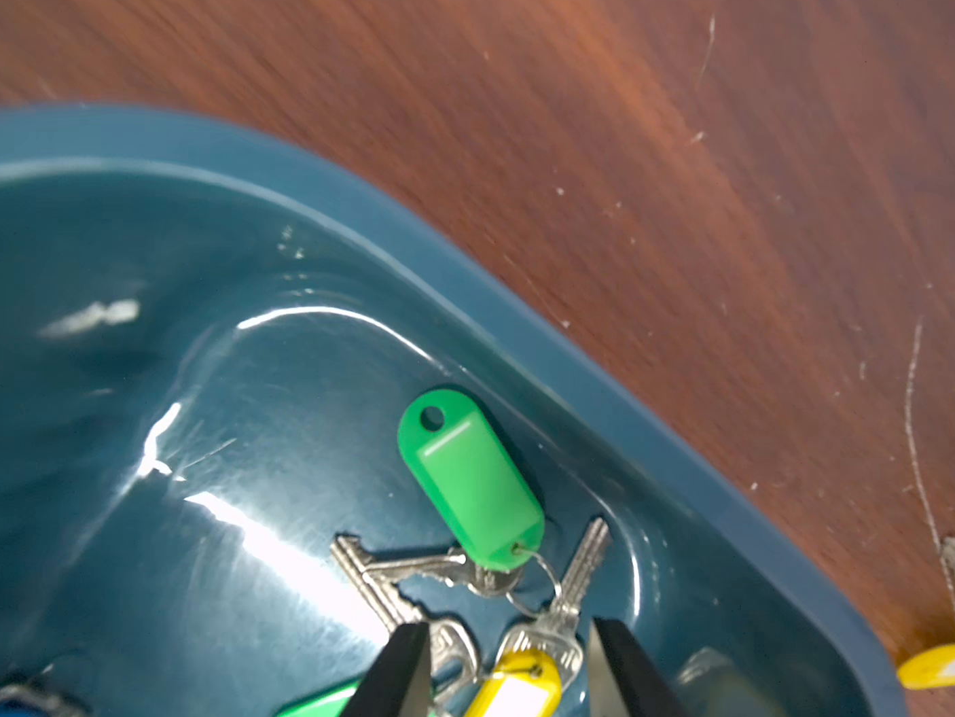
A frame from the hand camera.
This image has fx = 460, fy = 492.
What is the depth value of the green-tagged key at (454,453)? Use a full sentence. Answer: Relative to the camera, the green-tagged key at (454,453) sits at a depth of 118 mm.
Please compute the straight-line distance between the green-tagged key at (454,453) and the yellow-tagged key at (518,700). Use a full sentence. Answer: The segment joining the green-tagged key at (454,453) and the yellow-tagged key at (518,700) has a length of 70 mm.
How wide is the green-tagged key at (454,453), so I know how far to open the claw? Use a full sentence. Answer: The real width of the green-tagged key at (454,453) is roughly 23 mm.
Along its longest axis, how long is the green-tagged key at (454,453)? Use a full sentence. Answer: The span of the green-tagged key at (454,453) along its longest direction is 51 mm.
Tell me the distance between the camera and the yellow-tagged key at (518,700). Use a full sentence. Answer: The yellow-tagged key at (518,700) lies at roughly 129 mm from the camera.
